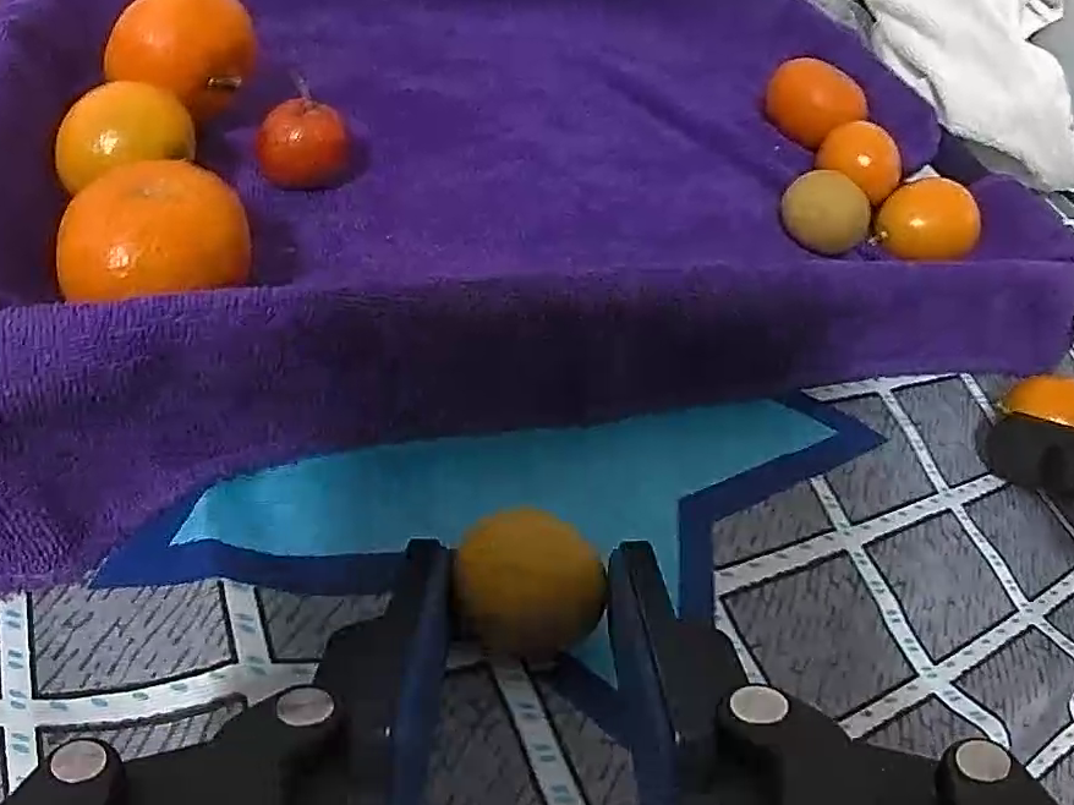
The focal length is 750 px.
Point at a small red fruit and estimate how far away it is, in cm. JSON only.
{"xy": [305, 138], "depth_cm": 17.3}
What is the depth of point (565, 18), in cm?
29.0
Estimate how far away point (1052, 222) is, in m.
0.228
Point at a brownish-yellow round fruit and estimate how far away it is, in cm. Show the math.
Location: (529, 585)
Endpoints: (529, 508), (529, 657)
Size in the image = 657 - 508 = 149 px
Real size: about 2.4 cm
Depth = focal length * real size / size in the image = 750 * 2.4 / 149 = 12.1 cm
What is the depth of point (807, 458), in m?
0.172
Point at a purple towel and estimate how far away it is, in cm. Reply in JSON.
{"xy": [549, 237], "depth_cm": 19.4}
